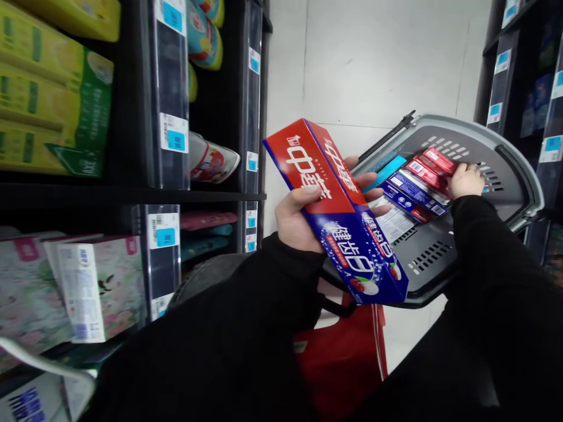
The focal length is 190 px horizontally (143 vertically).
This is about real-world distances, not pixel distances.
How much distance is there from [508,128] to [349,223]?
78.0 cm

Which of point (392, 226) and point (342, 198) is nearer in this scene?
point (342, 198)

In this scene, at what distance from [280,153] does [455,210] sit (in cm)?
36.1

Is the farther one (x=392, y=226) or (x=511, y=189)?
(x=392, y=226)

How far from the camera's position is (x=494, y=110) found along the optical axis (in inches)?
16.09

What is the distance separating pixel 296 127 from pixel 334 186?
2.80 inches

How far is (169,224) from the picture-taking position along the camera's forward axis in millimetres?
446

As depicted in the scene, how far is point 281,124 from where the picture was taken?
0.760 meters

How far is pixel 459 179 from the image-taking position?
31.2 cm

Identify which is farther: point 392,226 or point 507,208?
point 392,226

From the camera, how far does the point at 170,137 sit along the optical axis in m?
0.432

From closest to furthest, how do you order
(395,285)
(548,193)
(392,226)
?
(395,285)
(548,193)
(392,226)

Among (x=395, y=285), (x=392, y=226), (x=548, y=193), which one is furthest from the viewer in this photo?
(x=392, y=226)

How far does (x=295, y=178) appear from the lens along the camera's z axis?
0.177 metres

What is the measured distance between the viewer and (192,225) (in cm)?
57.0

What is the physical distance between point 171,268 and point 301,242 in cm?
35.8

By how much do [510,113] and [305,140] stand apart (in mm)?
783

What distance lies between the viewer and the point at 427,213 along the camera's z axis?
0.497 metres

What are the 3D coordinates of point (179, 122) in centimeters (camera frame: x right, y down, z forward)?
(-16.9, -21.1, 43.2)

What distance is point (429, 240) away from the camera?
1.423 feet

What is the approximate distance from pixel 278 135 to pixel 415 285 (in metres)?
0.450

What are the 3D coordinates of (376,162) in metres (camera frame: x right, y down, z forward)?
(0.173, -0.125, 0.328)

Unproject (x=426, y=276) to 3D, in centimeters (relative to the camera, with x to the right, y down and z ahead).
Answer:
(30.6, 19.8, 33.8)
